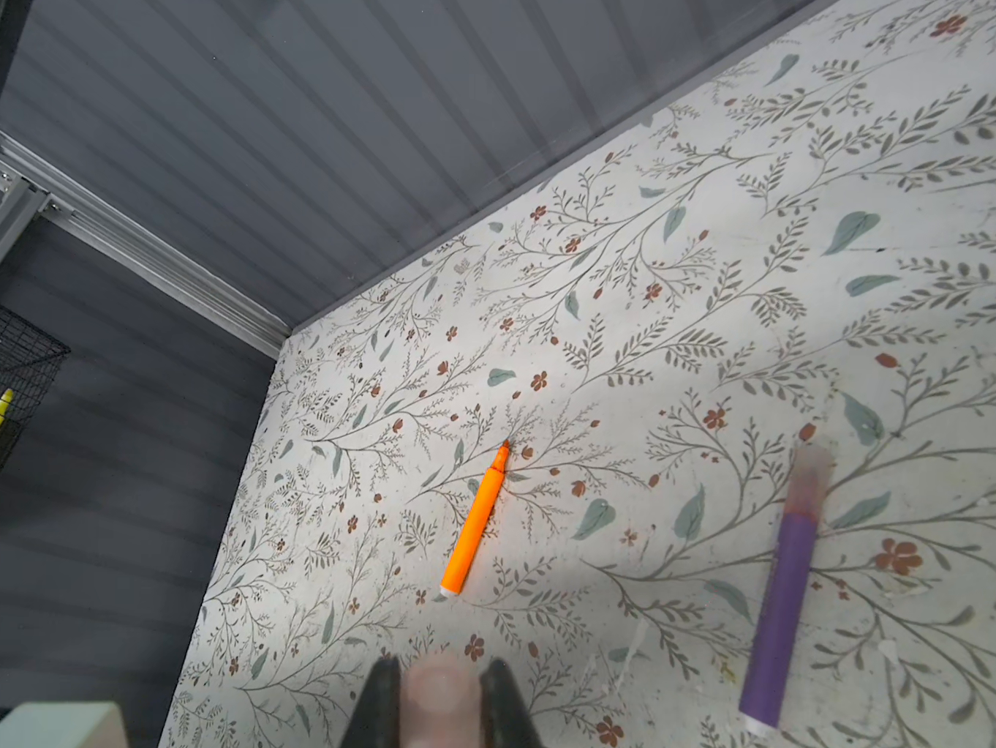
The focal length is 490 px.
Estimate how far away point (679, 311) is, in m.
0.351
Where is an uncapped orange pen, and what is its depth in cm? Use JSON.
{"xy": [473, 526], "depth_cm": 38.1}
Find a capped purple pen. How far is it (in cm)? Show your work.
Position in the image: (785, 587)
Edge pixels: (755, 731), (815, 443)
Size in the image = √((815 − 755)² + (731 − 443)²) = 294 px
Physical size ≈ 13.6 cm
Distance from the camera = focal length × physical size ÷ size in the image = 490 × 13.6 ÷ 294 = 22.7 cm
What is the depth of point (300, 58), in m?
0.500
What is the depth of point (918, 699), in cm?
20.2
